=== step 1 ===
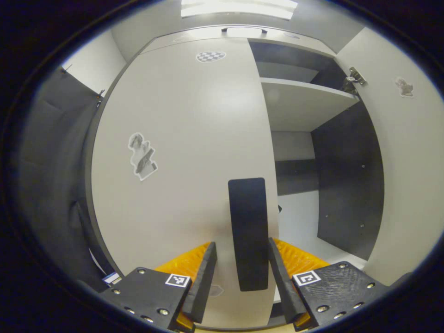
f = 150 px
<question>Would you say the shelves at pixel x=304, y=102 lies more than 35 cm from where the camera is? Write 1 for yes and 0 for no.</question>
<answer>0</answer>
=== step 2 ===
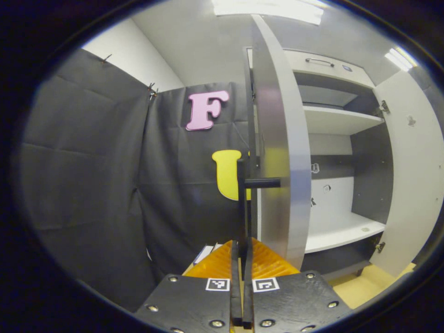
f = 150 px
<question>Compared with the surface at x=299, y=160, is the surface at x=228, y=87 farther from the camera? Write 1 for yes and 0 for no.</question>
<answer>1</answer>
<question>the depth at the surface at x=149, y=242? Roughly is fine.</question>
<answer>approximately 66 cm</answer>
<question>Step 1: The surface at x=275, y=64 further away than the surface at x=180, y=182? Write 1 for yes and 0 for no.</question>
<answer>1</answer>
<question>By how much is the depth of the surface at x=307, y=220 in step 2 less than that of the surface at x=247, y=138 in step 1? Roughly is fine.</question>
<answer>8 cm</answer>
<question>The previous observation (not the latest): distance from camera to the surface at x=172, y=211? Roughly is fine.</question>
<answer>approximately 15 cm</answer>
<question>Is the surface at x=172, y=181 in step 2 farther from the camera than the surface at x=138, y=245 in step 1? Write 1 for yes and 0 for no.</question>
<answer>1</answer>
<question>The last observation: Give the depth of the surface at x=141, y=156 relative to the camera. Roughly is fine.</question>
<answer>approximately 69 cm</answer>
